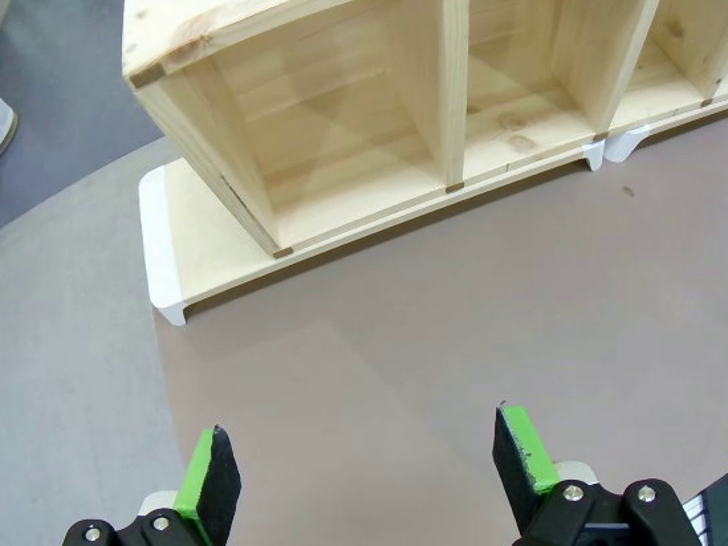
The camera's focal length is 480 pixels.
Query: What is the distance between the camera and the spot at pixel (679, 243)?
Result: ~492 mm
Query: Please tell me the depth of the spot at pixel (322, 335) as seen from the camera.
Result: ~524 mm
Query: What's the distance to the spot at pixel (373, 51) from the camera position?
Result: ~522 mm
Query: For this image, is the spot at pixel (585, 371) less than 200 mm away from the camera?
Result: No
Query: Straight-line distance, the spot at pixel (373, 51) to the spot at pixel (578, 453)?
Result: ~500 mm
Query: How far would I have to move to get from the spot at pixel (322, 335) to the spot at pixel (81, 377) in a straight line?
Result: ~1356 mm
